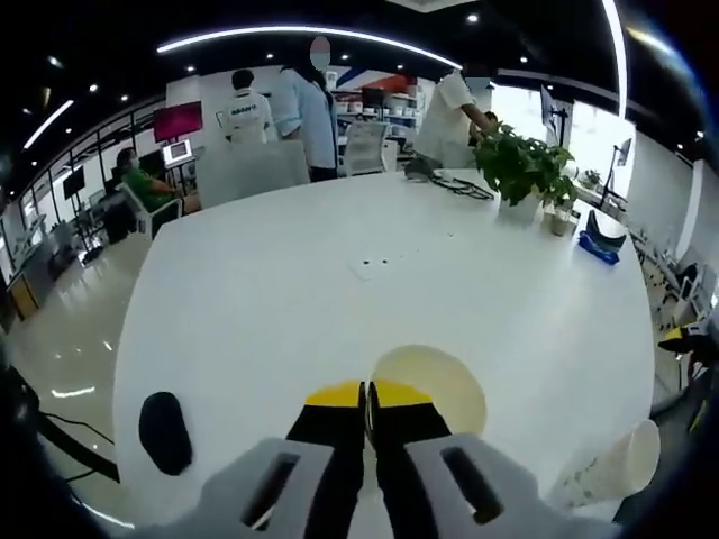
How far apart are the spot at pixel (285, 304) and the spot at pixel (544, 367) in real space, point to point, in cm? 37.9 cm
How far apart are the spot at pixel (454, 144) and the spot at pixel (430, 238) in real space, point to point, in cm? 113.5 cm
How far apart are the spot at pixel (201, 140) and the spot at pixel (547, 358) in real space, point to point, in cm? 463.2 cm
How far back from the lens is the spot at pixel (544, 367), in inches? 9.1 in
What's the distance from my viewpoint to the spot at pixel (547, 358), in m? 0.242 m
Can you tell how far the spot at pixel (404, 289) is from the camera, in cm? 36.8 cm
